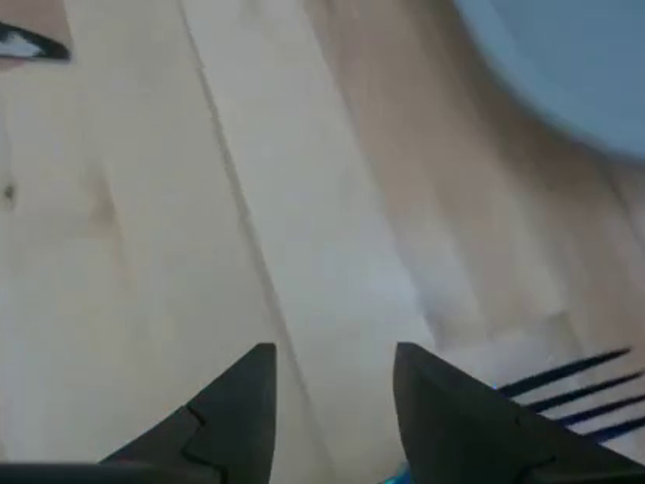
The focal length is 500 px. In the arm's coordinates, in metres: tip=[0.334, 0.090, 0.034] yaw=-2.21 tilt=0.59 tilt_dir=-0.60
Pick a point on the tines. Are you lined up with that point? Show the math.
Tines: pixel (580, 393)
Going straight down, the gripper lands at: (324, 371)
Gap right in the picture: about 0.079 m
Gap up in the picture: about -0.006 m
Picture right, in the arm's axes = (cos(yaw), sin(yaw)) = (cos(-2.21), sin(-2.21)) = (-0.597, -0.803)
Picture up, in the arm's axes = (-sin(yaw), cos(yaw)) = (0.803, -0.597)
Move = gap right * picture right + gap up * picture up = 0.079 * (-0.597, -0.803) + (-0.006) * (0.803, -0.597) = (-0.052, -0.060) m
Target = tip + move = (0.334, 0.090) + (-0.052, -0.060) = (0.282, 0.030) m
Length of the move = sqrt((-0.052)^2 + (-0.060)^2) = 0.079 m
Lined up (within 0.02 m)? 0.079 >= 0.02, so no
